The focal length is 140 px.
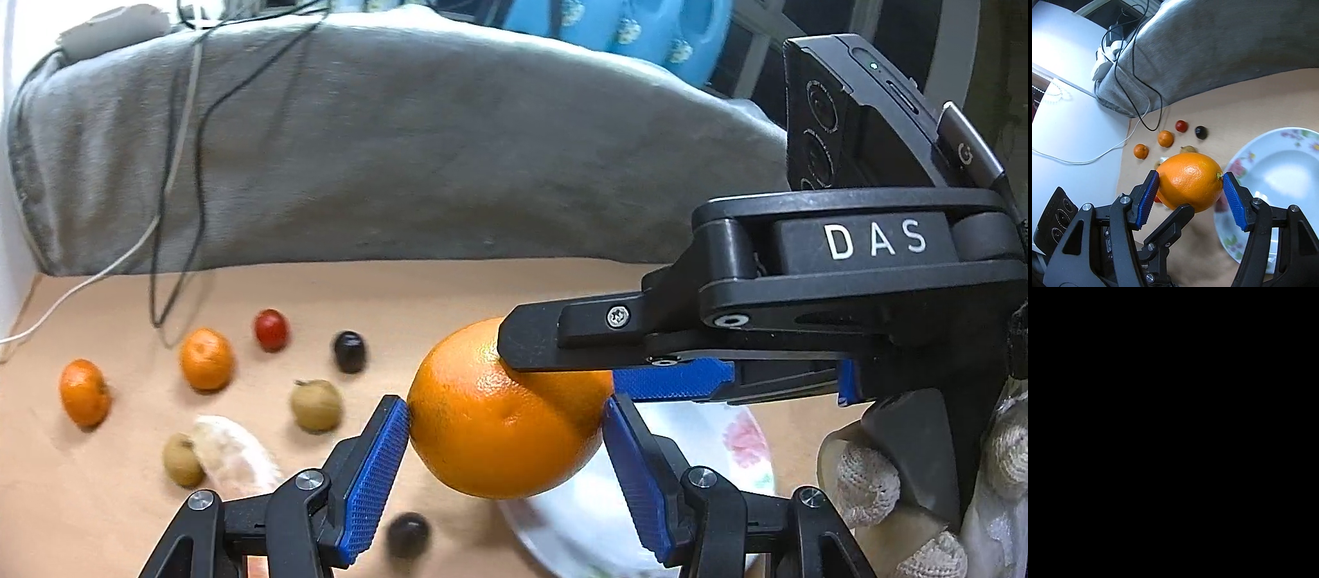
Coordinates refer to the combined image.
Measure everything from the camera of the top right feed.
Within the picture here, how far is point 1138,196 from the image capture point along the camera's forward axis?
0.085 metres

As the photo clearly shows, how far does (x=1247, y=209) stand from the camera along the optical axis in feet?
0.216

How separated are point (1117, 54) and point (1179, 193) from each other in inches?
13.68

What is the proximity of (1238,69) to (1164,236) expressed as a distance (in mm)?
259

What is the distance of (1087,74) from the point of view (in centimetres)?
38.1

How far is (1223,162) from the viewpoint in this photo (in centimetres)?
20.5

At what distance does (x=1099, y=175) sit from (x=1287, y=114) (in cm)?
54.1

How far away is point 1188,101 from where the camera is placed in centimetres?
31.5

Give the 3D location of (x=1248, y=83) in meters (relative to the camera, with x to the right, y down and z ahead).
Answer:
(0.133, -0.111, 0.210)

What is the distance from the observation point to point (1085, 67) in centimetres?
37.0

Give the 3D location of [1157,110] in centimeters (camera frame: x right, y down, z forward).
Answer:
(-6.0, -10.3, 41.8)

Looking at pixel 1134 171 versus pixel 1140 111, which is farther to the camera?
pixel 1140 111

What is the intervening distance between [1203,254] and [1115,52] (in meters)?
0.475

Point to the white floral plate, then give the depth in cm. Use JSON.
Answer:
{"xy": [1298, 141], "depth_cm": 11.1}

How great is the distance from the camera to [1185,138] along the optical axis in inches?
11.22

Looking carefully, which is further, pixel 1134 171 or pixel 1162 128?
pixel 1134 171

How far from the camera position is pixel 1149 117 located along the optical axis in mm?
434

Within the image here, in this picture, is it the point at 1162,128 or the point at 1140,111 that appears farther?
the point at 1140,111
